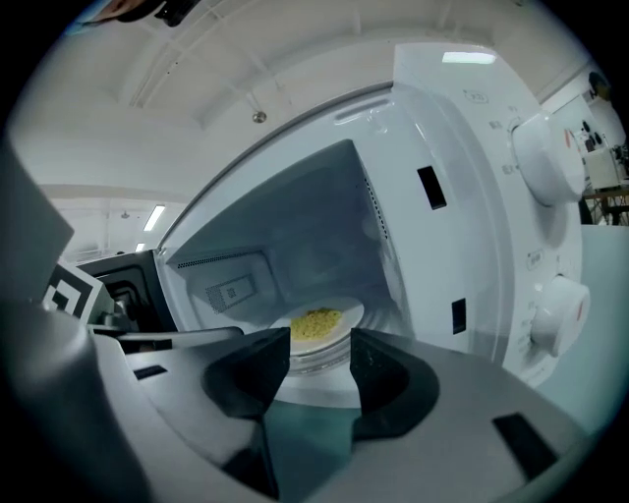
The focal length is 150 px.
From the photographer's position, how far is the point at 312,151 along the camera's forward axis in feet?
0.270

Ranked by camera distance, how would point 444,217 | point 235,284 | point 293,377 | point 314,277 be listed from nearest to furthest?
point 444,217
point 293,377
point 235,284
point 314,277

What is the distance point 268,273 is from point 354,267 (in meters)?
0.234

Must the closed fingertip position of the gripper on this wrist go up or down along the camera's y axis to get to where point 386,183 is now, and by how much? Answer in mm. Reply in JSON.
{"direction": "up", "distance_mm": 91}

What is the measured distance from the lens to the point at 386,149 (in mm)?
68

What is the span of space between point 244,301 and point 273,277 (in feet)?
0.361

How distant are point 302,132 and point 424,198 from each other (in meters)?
0.085

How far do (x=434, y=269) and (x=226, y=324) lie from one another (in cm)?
34.2

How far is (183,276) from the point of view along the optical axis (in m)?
0.191

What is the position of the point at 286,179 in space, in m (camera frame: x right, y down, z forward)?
(-0.022, -0.055, 0.102)

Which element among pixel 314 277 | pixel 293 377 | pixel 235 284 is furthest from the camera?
pixel 314 277

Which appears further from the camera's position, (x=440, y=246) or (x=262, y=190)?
(x=262, y=190)

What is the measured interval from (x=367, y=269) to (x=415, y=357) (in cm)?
30.4

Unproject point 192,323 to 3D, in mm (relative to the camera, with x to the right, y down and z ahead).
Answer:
(-197, 111, 181)

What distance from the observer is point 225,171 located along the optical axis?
0.103 metres

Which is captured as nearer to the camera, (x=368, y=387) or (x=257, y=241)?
(x=368, y=387)

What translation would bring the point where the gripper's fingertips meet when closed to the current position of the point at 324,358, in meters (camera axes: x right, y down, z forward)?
(0.017, 0.066, 0.042)

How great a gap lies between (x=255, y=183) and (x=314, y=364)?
7.37 inches

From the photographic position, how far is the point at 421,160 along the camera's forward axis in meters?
0.063

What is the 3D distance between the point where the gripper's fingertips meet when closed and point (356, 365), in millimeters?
46

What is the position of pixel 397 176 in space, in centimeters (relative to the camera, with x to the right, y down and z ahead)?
(4.4, -4.2, 6.9)

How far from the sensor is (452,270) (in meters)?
0.065

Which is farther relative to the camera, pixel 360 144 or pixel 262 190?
pixel 262 190

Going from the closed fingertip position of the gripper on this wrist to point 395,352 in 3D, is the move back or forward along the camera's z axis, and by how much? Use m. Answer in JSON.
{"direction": "back", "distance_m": 0.051}

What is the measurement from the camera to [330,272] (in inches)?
14.91

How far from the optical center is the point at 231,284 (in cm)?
30.9

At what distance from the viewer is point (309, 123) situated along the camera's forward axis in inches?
3.11
